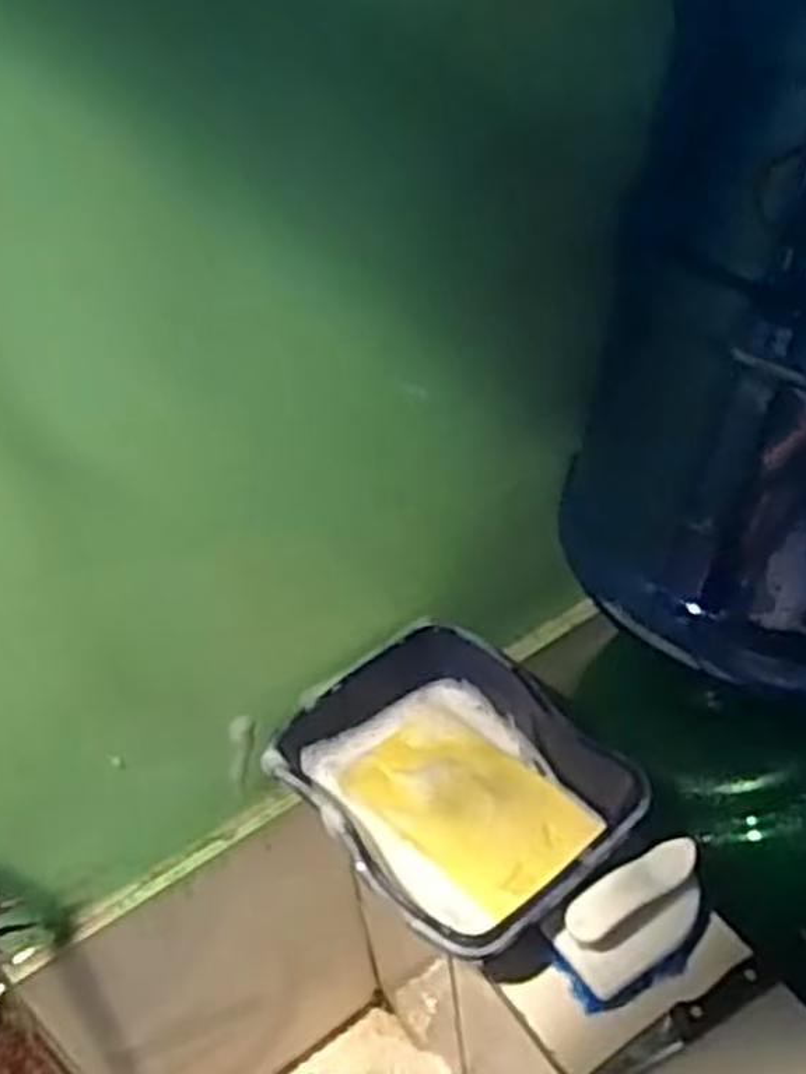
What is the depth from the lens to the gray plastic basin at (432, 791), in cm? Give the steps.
Edge pixels: (346, 671), (564, 901)
Real span across the line of sight ≈ 19.8 cm
Span in pixels = √((564 - 346)² + (901 - 671)²) = 317 px
Focal length ≈ 1060 px
Distance from the camera = focal length · real span / span in pixels = 1060 · 19.8 / 317 = 66.2 cm
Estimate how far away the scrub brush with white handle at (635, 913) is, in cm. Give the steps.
Edge pixels: (556, 962), (698, 855)
Real span across the line of sight ≈ 10.3 cm
Span in pixels = √((698 - 556)² + (962 - 855)²) = 178 px
Distance from the camera = focal length · real span / span in pixels = 1060 · 10.3 / 178 = 61.3 cm
